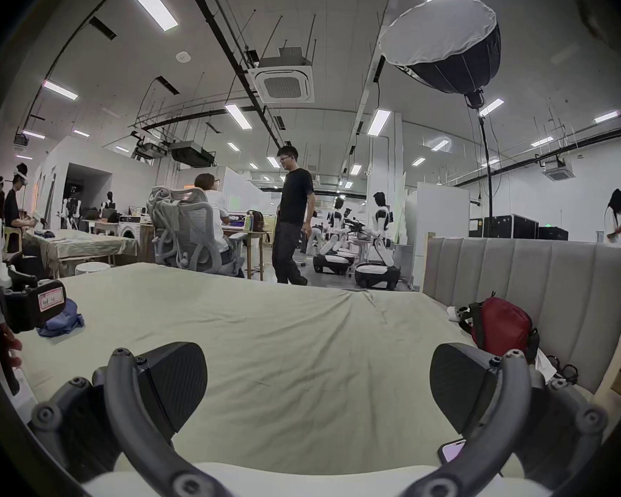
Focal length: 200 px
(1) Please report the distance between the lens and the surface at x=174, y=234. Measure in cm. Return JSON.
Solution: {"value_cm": 133.9}
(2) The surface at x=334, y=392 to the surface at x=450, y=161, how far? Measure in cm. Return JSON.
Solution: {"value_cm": 859.7}
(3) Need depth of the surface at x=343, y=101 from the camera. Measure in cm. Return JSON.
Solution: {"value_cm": 505.8}
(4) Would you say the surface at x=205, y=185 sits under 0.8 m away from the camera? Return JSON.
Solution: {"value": false}
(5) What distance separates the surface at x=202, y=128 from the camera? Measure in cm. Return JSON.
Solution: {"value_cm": 601.5}
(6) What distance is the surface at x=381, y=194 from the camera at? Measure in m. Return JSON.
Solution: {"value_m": 3.050}
